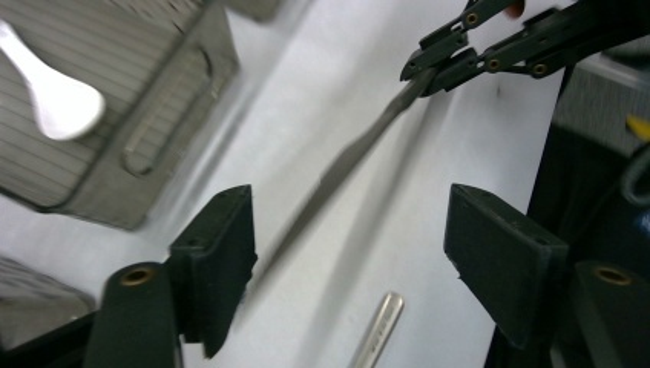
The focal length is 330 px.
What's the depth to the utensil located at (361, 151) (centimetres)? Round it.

About 24 cm

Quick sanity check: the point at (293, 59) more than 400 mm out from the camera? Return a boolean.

False

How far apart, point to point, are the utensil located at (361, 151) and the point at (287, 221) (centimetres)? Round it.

About 7 cm

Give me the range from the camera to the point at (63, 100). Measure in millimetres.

About 223 mm

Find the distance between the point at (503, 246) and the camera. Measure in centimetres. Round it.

About 7 cm

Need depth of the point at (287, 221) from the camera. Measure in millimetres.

About 227 mm

